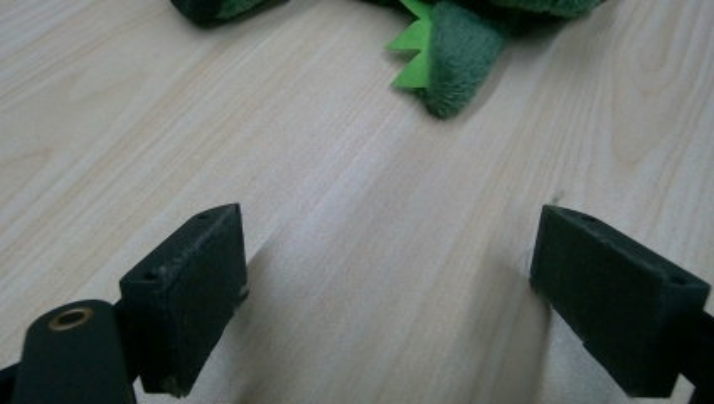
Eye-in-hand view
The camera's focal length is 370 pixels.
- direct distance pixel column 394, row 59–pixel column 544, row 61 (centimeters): 5.9
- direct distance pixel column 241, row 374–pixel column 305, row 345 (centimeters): 1.7
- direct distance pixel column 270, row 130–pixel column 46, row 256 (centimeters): 7.6
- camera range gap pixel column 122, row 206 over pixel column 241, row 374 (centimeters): 2.2
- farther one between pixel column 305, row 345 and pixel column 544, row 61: pixel column 544, row 61
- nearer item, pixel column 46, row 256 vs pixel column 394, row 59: pixel column 46, row 256
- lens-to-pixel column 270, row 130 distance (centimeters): 12.7
